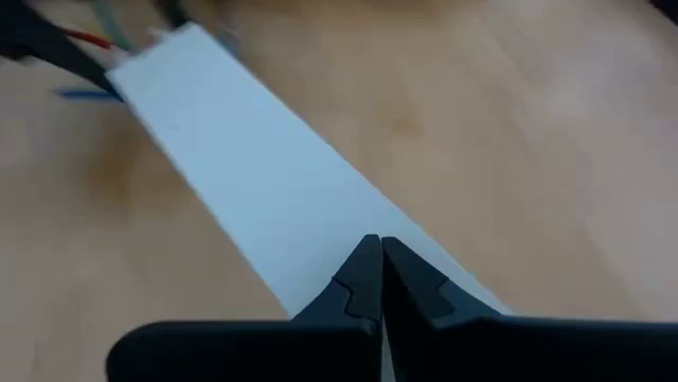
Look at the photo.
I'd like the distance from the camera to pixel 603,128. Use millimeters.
Roughly 174 mm from the viewpoint.
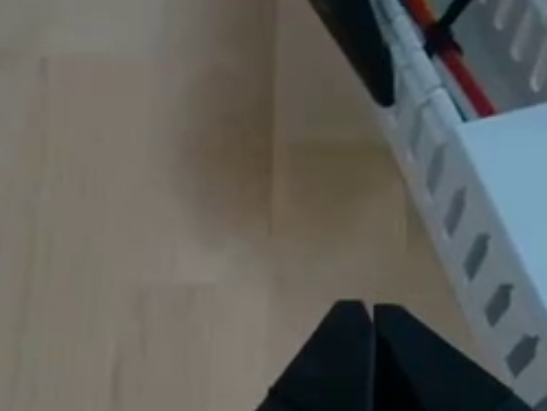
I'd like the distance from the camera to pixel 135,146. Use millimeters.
Roughly 242 mm from the viewpoint.
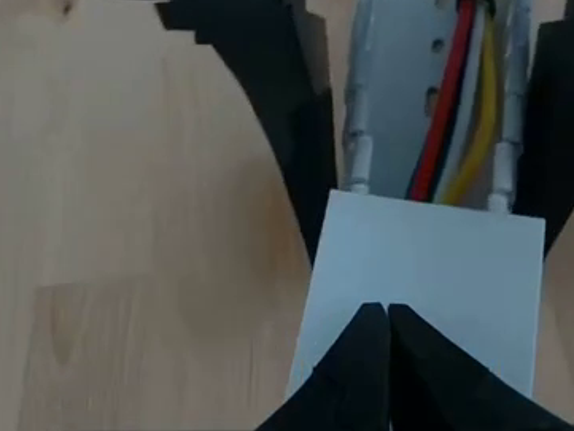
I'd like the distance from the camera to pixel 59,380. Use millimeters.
Roughly 169 mm from the viewpoint.
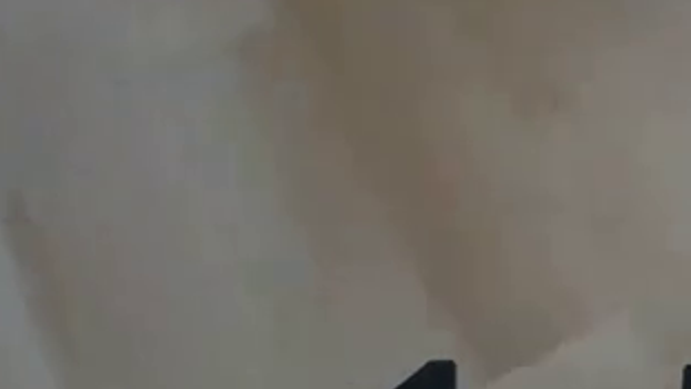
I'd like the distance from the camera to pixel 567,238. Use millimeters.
Roughly 188 mm from the viewpoint.
